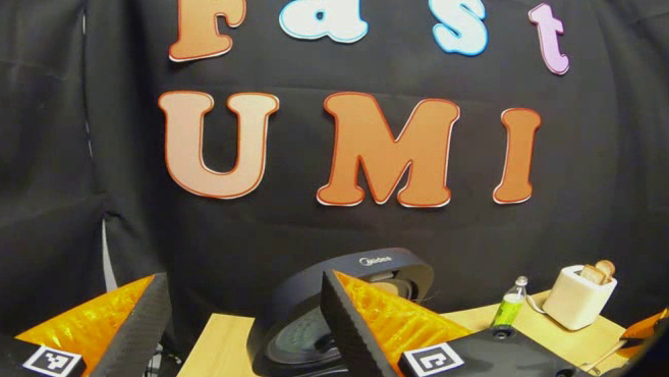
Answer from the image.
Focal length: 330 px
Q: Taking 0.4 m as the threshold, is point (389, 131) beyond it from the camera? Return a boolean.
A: True
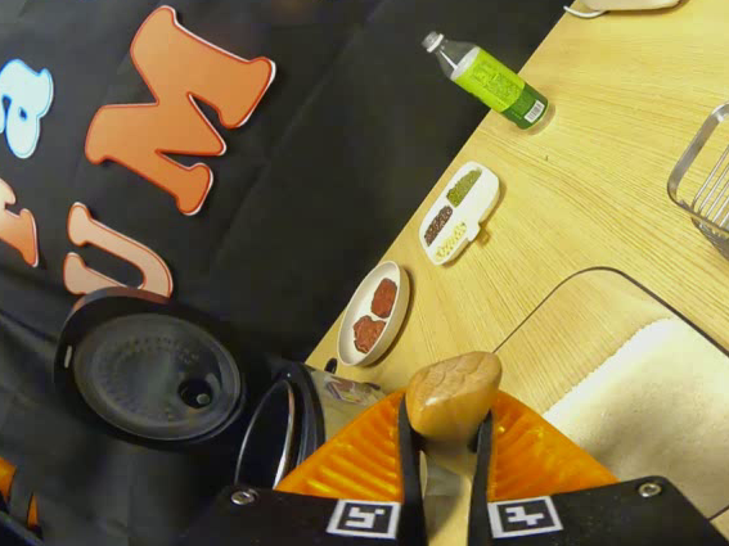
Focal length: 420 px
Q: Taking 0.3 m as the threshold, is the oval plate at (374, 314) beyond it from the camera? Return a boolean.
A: True
